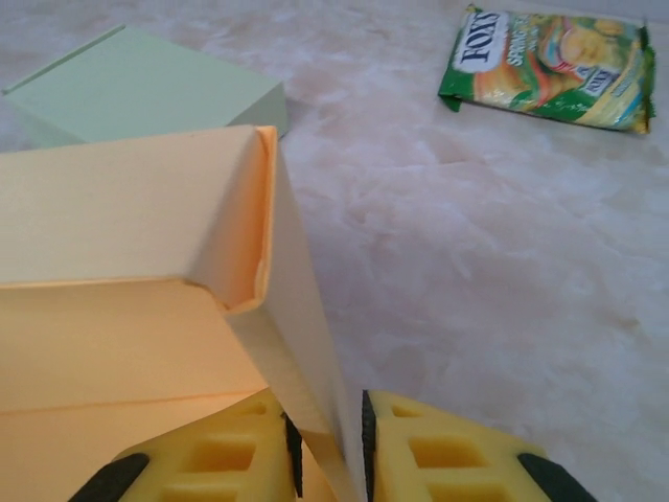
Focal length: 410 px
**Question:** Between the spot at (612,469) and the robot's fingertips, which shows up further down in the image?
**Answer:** In the image, the spot at (612,469) appears further down.

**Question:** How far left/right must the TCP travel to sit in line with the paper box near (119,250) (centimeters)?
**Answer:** It's 2.9 cm left.

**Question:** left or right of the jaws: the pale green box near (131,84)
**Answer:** That's left.

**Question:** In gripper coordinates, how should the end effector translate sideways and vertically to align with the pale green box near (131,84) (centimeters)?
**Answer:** Move the gripper 13.1 cm left and 5.7 cm up.

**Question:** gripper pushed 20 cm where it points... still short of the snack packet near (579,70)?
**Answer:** Yes

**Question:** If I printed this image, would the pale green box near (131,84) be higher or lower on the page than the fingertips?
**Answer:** The pale green box near (131,84) is higher in the image.

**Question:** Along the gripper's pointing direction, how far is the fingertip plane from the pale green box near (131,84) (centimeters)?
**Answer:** Something like 21.8 cm.

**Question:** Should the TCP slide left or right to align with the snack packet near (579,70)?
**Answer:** Easy: right.

